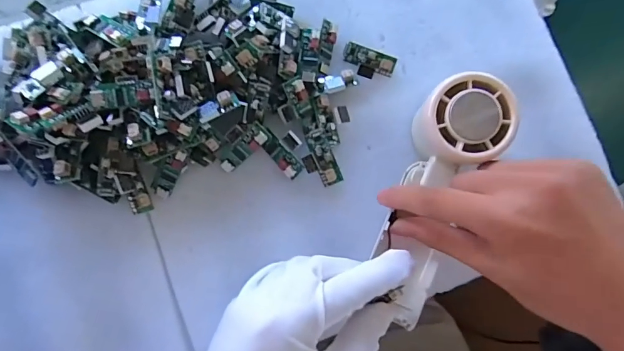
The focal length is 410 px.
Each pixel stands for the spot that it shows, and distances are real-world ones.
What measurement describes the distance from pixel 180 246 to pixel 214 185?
46 millimetres

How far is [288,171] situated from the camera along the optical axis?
0.898 ft

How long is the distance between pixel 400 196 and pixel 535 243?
0.079 metres

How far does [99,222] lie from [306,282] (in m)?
0.146

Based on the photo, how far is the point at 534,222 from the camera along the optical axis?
198mm

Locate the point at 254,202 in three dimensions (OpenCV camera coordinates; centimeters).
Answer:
(-3.9, 1.8, 27.9)

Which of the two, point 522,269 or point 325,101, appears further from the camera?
point 325,101

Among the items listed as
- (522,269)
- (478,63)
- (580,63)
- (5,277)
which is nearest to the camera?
(522,269)

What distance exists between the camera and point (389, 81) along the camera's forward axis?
300mm

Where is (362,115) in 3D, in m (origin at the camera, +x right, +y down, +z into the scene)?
(0.037, -0.043, 0.295)

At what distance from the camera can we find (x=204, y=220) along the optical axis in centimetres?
27.3

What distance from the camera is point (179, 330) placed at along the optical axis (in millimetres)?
262

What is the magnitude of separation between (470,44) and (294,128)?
0.156m

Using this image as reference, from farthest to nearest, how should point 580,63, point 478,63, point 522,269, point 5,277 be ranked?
1. point 580,63
2. point 478,63
3. point 5,277
4. point 522,269

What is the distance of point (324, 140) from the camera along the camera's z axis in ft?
0.907

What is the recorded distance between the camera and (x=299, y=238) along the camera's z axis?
0.917 feet

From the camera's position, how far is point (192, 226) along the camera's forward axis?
0.272 m

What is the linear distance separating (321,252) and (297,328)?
0.274 ft

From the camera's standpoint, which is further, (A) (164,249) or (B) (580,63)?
(B) (580,63)

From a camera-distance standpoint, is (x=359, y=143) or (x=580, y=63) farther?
(x=580, y=63)

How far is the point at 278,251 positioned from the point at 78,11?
8.46 inches

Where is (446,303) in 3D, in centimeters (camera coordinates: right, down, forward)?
(21.0, 19.9, 63.5)

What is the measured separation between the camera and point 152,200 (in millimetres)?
267
